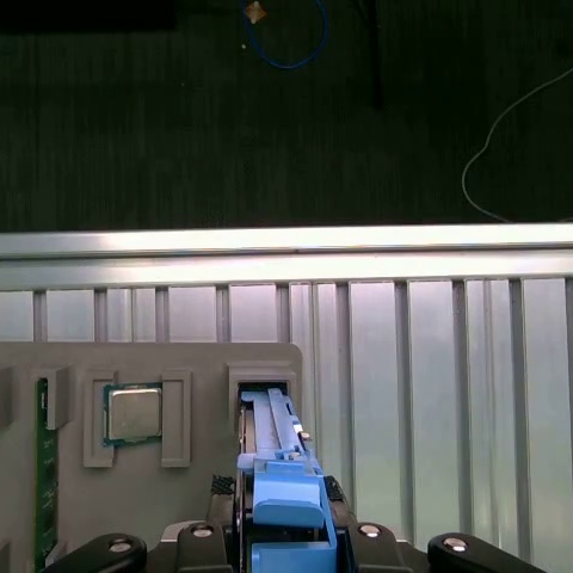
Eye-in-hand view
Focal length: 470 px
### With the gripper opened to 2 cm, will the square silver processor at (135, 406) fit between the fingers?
No

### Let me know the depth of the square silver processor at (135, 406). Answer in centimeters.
29

